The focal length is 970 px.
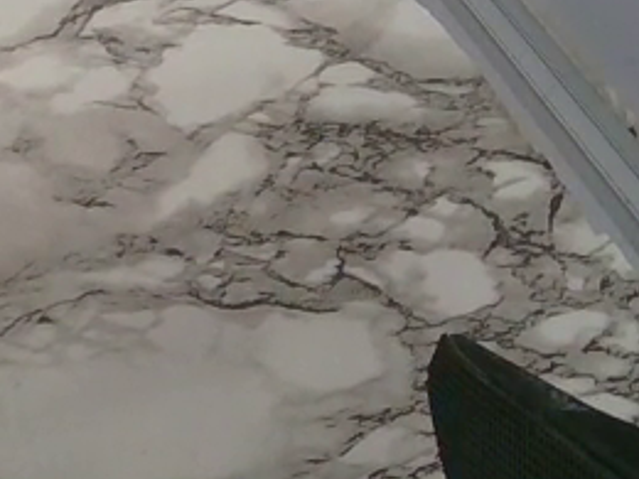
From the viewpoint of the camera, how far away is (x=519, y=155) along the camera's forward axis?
306 mm

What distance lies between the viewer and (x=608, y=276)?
28.3cm

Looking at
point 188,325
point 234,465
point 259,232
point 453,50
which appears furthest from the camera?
point 453,50

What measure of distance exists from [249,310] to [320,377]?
0.085 ft

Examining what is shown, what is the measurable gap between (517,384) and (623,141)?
22.1 cm

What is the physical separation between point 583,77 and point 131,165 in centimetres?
16.7

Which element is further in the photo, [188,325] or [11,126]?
[11,126]

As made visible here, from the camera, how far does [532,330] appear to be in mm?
267

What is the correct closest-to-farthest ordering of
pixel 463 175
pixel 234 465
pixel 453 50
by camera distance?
pixel 234 465 → pixel 463 175 → pixel 453 50

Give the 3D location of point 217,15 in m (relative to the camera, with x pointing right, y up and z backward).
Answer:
(-0.035, 0.075, -0.325)

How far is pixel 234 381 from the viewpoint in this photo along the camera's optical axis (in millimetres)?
242

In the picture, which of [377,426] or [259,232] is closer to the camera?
[377,426]

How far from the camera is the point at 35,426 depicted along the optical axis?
22.5cm

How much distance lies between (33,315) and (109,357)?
2.4cm

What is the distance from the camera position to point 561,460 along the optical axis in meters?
0.111

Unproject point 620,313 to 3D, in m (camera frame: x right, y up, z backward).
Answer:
(0.080, -0.020, -0.275)

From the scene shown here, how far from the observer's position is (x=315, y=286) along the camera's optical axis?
26.4 cm

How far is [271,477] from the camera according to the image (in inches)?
8.98

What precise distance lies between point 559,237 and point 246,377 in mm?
102

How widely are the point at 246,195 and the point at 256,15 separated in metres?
0.079

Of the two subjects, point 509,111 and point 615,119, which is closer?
point 509,111

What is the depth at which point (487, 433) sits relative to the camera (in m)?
0.134

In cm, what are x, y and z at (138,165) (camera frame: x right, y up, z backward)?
(-5.3, 2.2, -27.9)
